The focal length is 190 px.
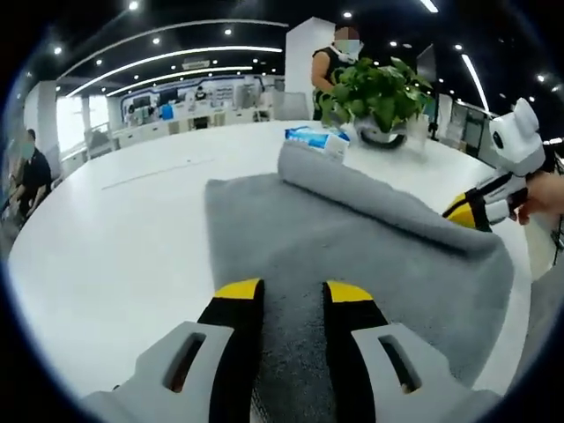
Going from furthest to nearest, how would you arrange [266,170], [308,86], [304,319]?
[308,86] > [266,170] > [304,319]

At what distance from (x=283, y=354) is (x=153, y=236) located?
0.18 metres

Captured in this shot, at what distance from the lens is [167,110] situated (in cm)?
226.4

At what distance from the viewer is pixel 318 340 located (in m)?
0.09

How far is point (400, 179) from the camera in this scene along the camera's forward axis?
1.047 feet

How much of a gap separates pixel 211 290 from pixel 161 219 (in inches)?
5.19

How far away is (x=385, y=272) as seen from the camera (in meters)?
0.13

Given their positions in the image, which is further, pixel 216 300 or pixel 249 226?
pixel 249 226

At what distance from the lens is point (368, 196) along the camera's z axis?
7.33 inches

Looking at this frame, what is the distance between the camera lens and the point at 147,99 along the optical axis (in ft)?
11.24

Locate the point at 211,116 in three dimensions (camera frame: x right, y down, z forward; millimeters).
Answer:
(-1195, -1347, 2465)

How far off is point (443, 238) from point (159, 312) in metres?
0.26

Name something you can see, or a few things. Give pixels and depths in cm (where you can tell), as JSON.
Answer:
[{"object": "grey towel", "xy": [352, 255], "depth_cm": 14.8}, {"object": "white table", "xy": [115, 237]}]

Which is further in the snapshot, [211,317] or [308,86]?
[308,86]

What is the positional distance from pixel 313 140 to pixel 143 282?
0.47 metres

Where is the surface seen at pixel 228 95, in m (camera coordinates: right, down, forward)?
(-1.737, -3.094, 4.457)

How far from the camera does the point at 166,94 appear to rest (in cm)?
370.1

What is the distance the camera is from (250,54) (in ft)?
12.78
